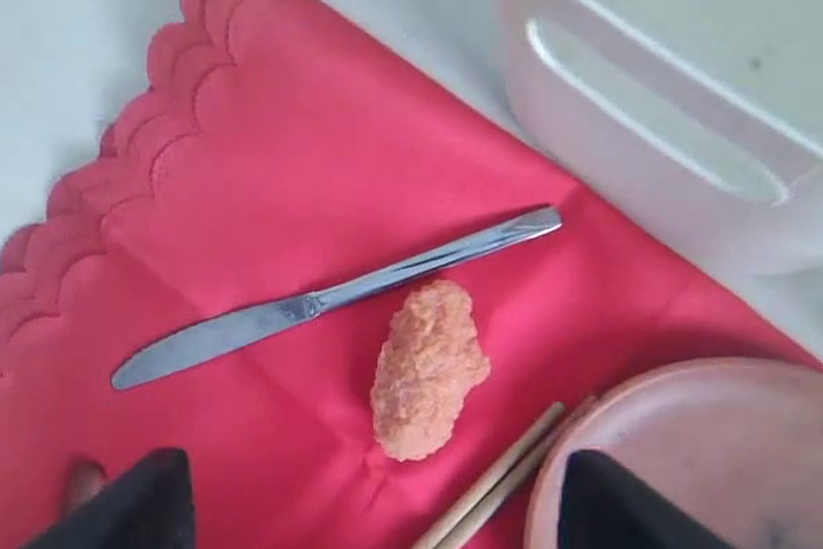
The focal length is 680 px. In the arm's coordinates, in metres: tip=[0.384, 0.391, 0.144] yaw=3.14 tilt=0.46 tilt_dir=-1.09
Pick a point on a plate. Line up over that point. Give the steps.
Plate: pixel (722, 435)
Where the gripper would land: (458, 414)
Error right in the picture ~ 0.094 m
Error up in the picture ~ -0.004 m
Picture right, in the arm's axes = (cos(yaw), sin(yaw)) = (cos(3.14), sin(3.14)) = (-1.000, 0.002)
Picture up, in the arm's axes = (-sin(yaw), cos(yaw)) = (-0.002, -1.000)
Move = error right * picture right + error up * picture up = 0.094 * (-1.000, 0.002) + (-0.004) * (-0.002, -1.000) = (-0.094, 0.004) m
Goal = tip + move = (0.384, 0.391) + (-0.094, 0.004) = (0.290, 0.395) m
Distance to move = sqrt((-0.094)**2 + 0.004**2) = 0.094 m
Lined up before the move (within 0.02 m)? 0.094 >= 0.02, so no
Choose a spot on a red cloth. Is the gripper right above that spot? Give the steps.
Red cloth: pixel (286, 160)
Where the gripper would land: (458, 414)
Error right in the picture ~ -0.079 m
Error up in the picture ~ 0.107 m
Picture right, in the arm's axes = (cos(yaw), sin(yaw)) = (cos(3.14), sin(3.14)) = (-1.000, 0.002)
Picture up, in the arm's axes = (-sin(yaw), cos(yaw)) = (-0.002, -1.000)
Move = error right * picture right + error up * picture up = -0.079 * (-1.000, 0.002) + 0.107 * (-0.002, -1.000) = (0.079, -0.107) m
Goal = tip + move = (0.384, 0.391) + (0.079, -0.107) = (0.463, 0.284) m
Distance to move = sqrt(0.079**2 + (-0.107)**2) = 0.133 m
Lined up (within 0.02 m)? 0.133 >= 0.02, so no
